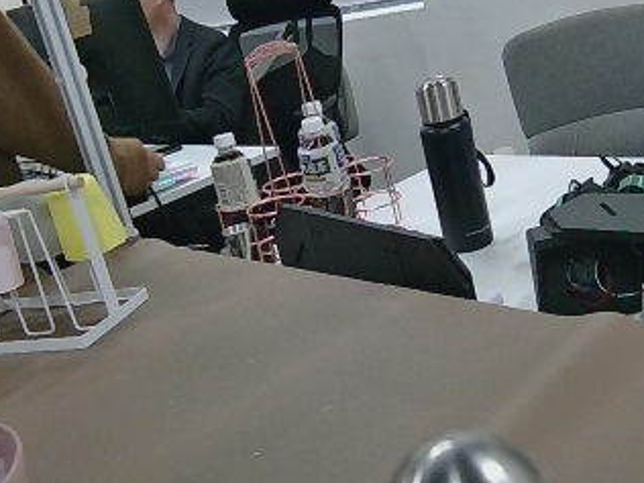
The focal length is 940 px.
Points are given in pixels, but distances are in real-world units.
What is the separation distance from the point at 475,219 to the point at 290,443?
0.645m

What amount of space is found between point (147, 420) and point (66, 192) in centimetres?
33.6

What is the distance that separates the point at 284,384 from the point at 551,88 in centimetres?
159.7

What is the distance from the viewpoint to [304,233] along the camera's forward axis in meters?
1.177

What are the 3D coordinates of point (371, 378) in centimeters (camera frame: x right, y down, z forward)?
(4.2, 11.5, 79.9)

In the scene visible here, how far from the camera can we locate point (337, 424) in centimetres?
74.0

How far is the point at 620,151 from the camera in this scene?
2.192 m

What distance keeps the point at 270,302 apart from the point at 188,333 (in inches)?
3.62

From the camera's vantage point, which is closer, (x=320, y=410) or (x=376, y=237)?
(x=320, y=410)

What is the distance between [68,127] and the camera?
4.565 ft

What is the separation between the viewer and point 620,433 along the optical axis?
0.623 meters

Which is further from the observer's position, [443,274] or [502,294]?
[502,294]

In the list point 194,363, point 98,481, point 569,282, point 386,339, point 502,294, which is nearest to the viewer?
point 98,481

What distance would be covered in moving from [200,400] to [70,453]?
0.116 metres

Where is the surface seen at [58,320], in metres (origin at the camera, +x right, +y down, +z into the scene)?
(-0.313, 0.094, 1.149)

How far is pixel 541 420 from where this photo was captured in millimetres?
663

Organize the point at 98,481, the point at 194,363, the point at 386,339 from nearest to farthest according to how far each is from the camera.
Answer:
1. the point at 98,481
2. the point at 386,339
3. the point at 194,363

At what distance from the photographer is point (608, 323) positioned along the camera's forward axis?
769 millimetres

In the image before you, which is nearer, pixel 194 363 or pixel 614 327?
pixel 614 327

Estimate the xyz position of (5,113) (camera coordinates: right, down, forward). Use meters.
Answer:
(-0.446, -0.182, 1.359)

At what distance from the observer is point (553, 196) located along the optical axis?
1.421m

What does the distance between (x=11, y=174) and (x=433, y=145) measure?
25.25 inches

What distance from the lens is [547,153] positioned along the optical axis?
2.250 meters
